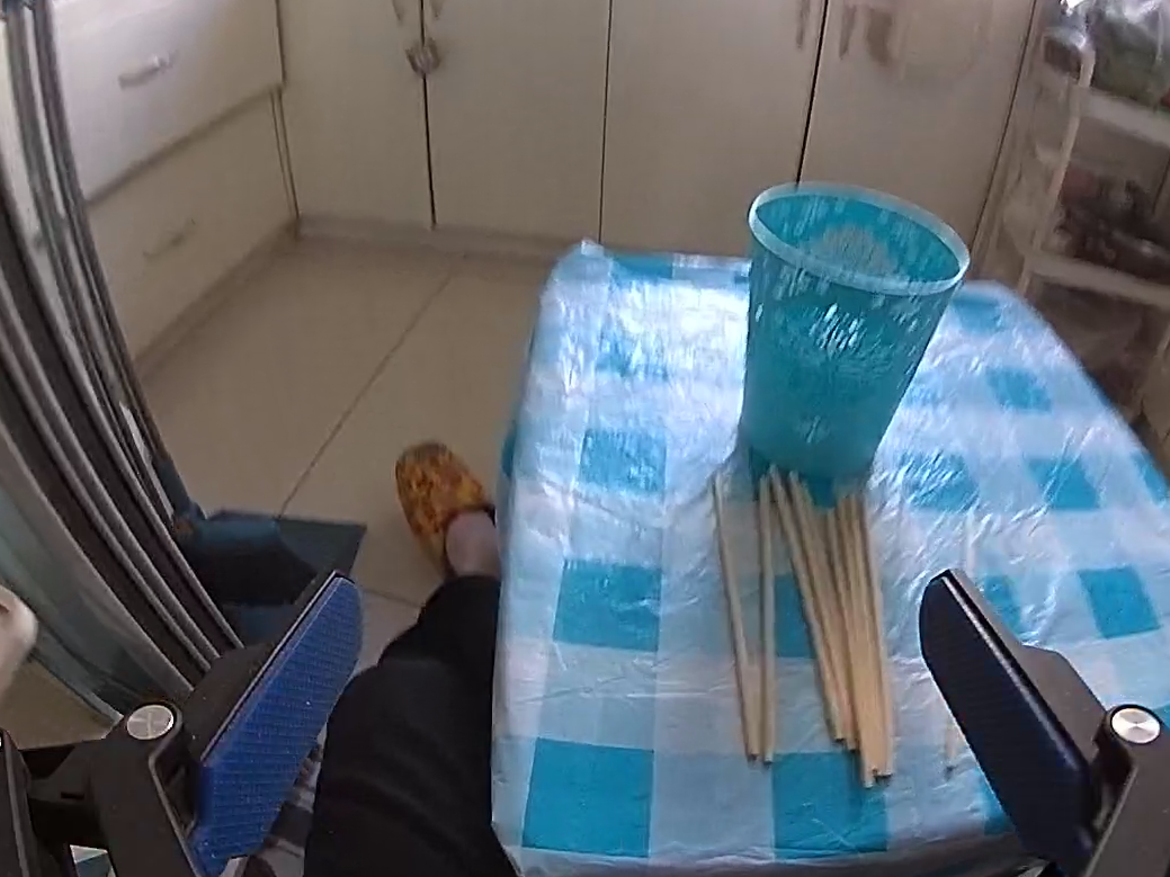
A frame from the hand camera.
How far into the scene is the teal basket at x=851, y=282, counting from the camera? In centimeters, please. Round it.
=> 35 cm
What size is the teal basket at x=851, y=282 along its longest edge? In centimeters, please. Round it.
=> 20 cm
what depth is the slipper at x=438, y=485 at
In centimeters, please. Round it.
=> 85 cm
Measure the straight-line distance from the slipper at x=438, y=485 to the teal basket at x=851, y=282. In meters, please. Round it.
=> 0.65 m
